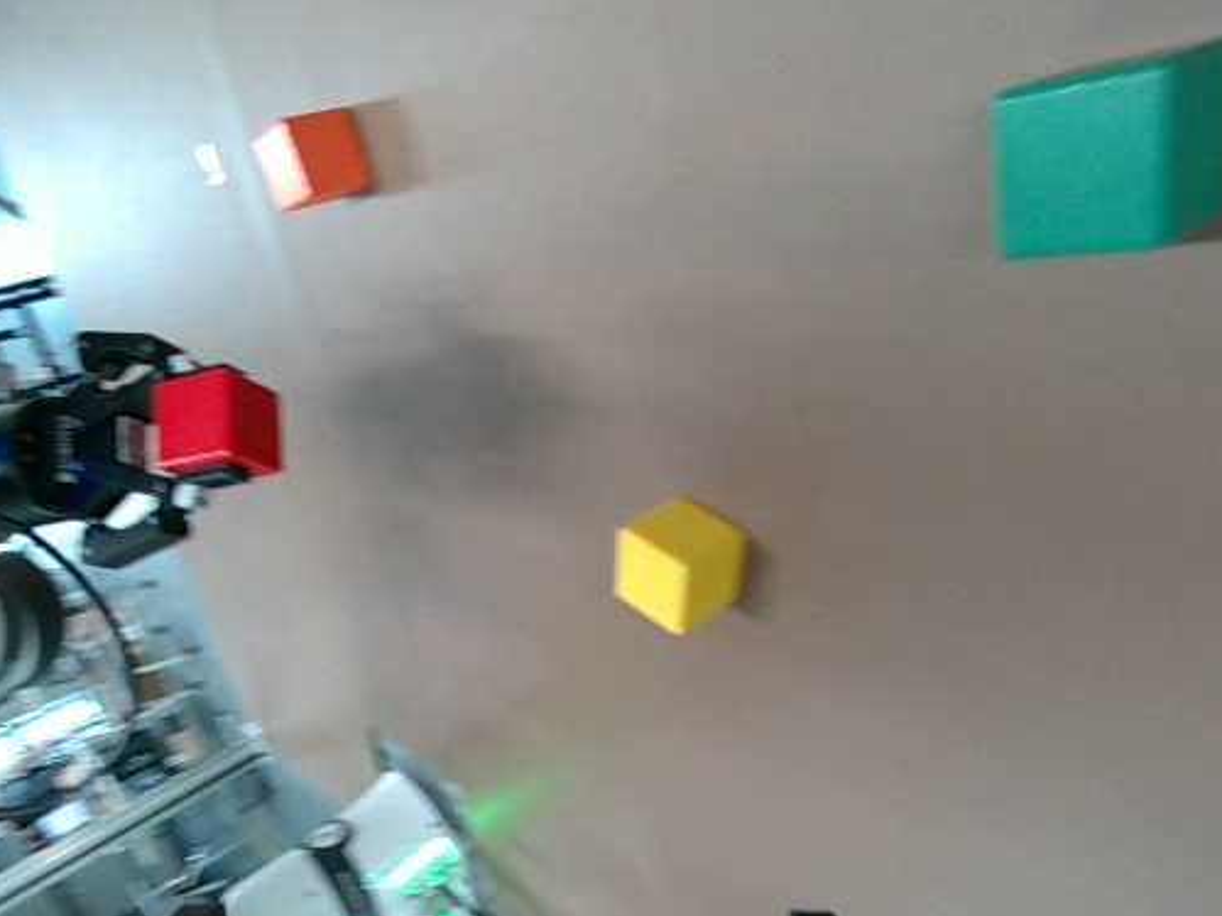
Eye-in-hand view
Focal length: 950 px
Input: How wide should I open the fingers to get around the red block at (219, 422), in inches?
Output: about 2.5 in
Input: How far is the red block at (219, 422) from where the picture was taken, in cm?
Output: about 49.7 cm
